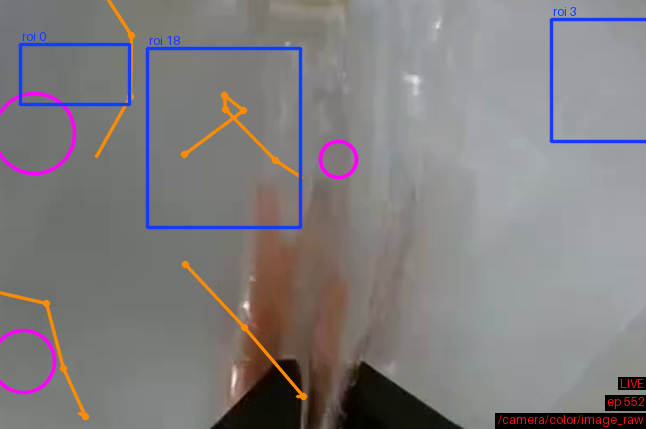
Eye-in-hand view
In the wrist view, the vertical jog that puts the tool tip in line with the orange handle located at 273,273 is 1.9 cm up.
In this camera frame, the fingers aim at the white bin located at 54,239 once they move up.
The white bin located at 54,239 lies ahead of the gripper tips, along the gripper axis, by 1.3 cm.
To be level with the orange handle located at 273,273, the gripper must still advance 1.0 cm.
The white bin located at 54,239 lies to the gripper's left.
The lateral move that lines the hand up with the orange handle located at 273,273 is 1.0 cm left.
